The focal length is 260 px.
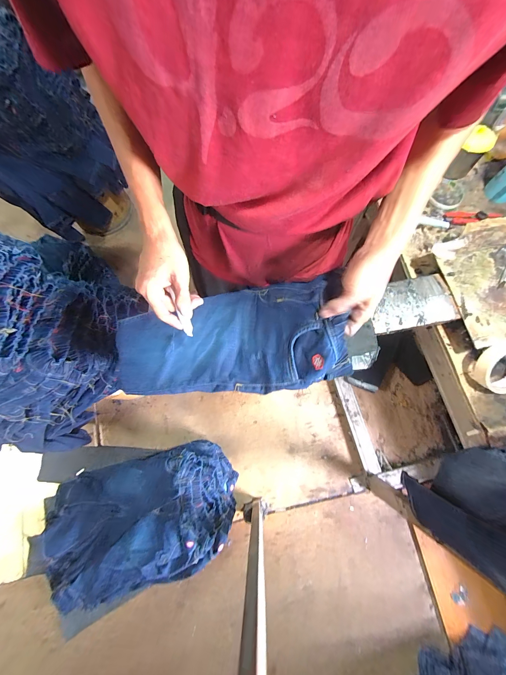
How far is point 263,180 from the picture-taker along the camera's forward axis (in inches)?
11.08

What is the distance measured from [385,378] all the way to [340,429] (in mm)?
344

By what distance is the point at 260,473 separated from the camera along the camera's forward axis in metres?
1.247

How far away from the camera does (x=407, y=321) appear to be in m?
0.481

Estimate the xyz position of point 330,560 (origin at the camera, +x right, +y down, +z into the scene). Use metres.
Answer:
(0.346, 0.992, 1.132)

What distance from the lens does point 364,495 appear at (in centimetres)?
117.4

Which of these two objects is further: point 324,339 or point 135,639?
point 135,639

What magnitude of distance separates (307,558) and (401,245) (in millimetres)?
1368

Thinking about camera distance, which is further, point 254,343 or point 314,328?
point 254,343

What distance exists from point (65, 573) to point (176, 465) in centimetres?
74.3

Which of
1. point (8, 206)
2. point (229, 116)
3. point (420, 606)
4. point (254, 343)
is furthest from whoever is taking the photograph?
point (8, 206)

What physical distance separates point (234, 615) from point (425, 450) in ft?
3.735

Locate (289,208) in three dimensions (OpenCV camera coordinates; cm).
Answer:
(4.5, -15.5, 30.9)

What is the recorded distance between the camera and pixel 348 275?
15.21 inches

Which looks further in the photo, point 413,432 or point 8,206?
point 8,206

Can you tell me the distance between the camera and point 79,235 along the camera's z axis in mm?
1706

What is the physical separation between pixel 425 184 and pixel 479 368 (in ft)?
1.152

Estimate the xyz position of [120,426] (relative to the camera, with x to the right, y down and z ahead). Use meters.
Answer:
(-0.713, 0.481, 1.370)

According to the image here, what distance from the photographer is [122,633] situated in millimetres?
1116

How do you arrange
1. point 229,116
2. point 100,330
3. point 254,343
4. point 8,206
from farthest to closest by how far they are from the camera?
1. point 8,206
2. point 100,330
3. point 254,343
4. point 229,116

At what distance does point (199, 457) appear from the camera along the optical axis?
109.4cm

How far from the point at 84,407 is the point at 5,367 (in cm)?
30.2

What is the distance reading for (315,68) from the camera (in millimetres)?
183
